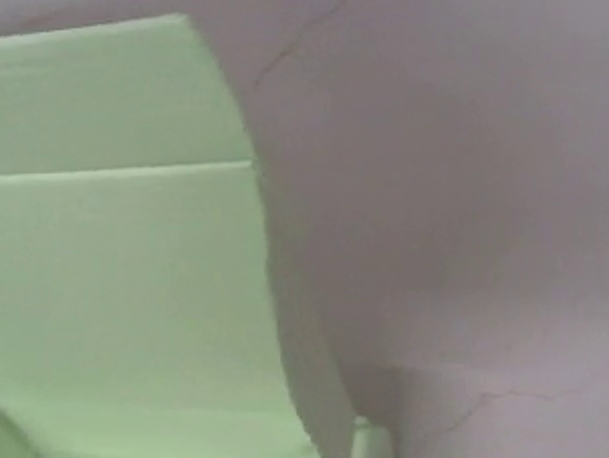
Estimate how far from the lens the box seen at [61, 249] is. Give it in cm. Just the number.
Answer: 21.1
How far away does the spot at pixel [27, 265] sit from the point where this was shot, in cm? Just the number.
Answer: 22.0
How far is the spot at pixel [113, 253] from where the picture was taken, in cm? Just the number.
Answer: 20.7
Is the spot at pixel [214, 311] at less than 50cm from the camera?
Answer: yes
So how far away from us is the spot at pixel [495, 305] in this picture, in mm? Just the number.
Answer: 269
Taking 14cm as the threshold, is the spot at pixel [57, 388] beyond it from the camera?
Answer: yes
